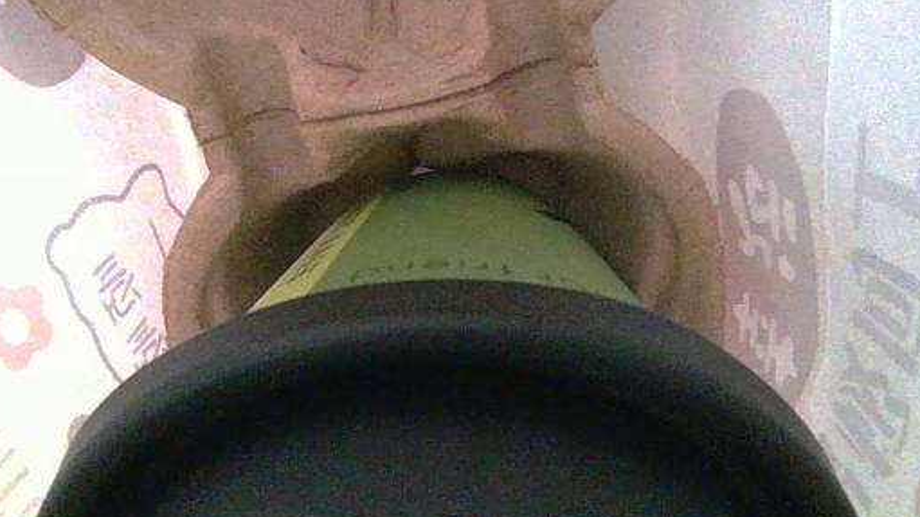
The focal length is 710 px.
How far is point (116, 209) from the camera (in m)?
0.152
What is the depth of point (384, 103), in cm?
11.5
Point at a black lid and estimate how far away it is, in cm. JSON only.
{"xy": [373, 471], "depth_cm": 5.6}
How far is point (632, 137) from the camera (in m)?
0.124
